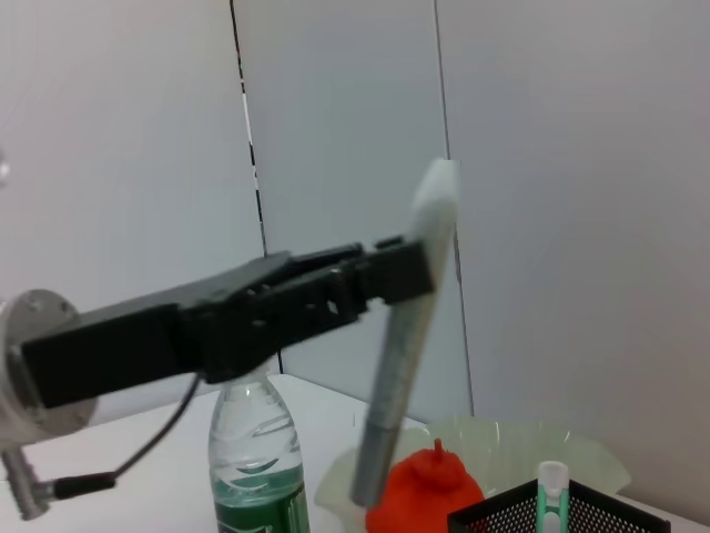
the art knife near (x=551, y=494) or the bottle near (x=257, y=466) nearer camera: the art knife
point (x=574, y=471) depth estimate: 51.7 cm
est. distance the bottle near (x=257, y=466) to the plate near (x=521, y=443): 24.6 cm
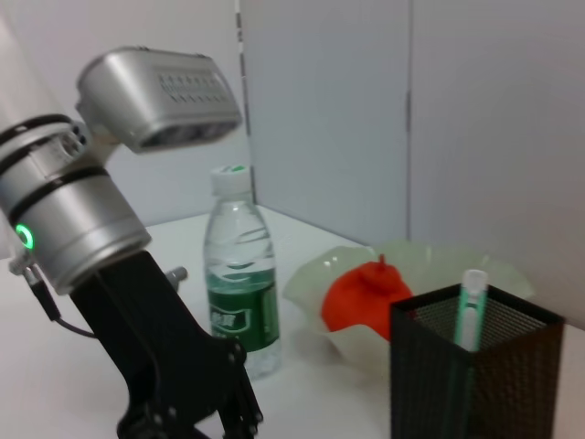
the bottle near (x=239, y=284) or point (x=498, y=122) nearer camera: the bottle near (x=239, y=284)
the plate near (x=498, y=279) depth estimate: 52.7 cm
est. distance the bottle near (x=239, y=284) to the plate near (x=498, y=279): 25.0 cm
